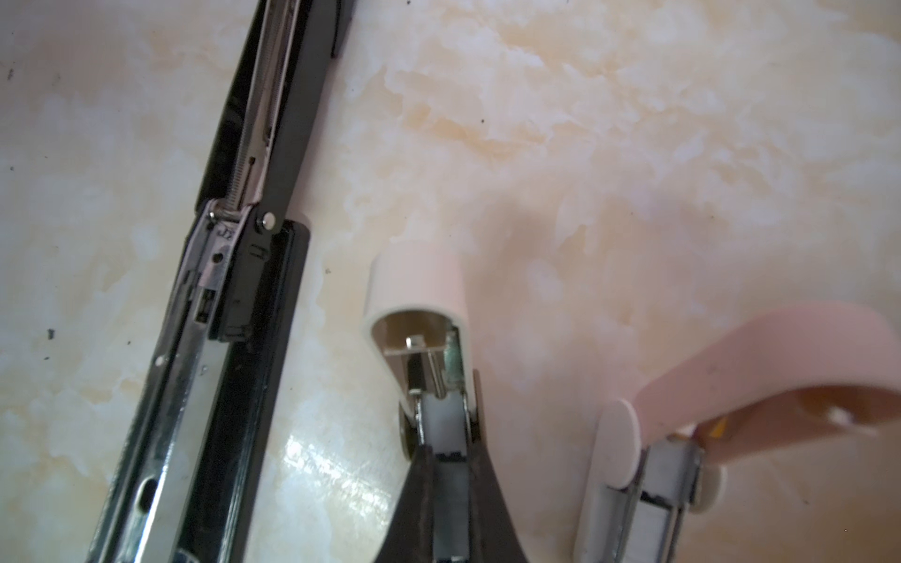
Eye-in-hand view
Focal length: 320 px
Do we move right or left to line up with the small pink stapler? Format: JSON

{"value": "right"}

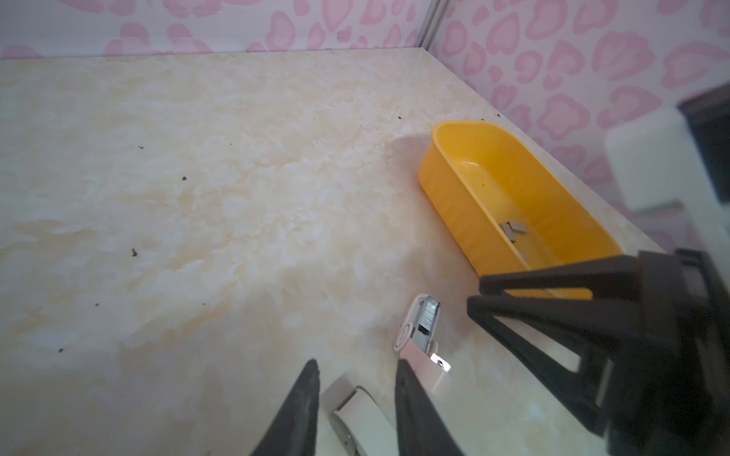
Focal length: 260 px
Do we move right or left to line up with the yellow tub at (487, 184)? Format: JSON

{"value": "right"}

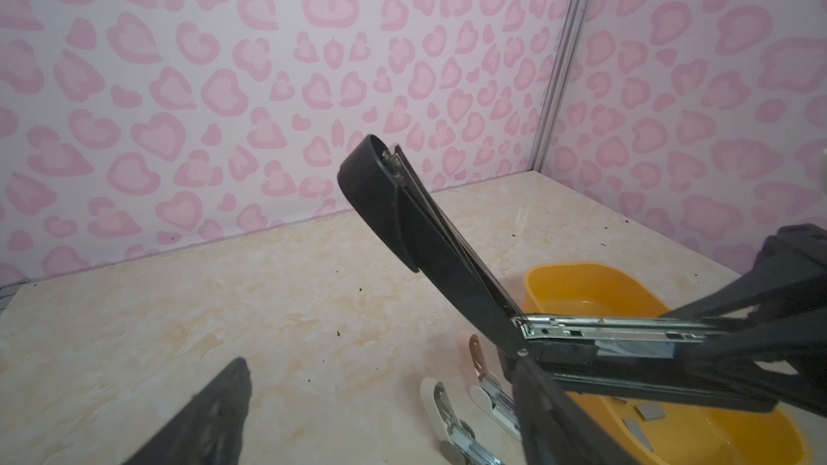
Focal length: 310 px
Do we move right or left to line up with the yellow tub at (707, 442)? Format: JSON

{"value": "right"}

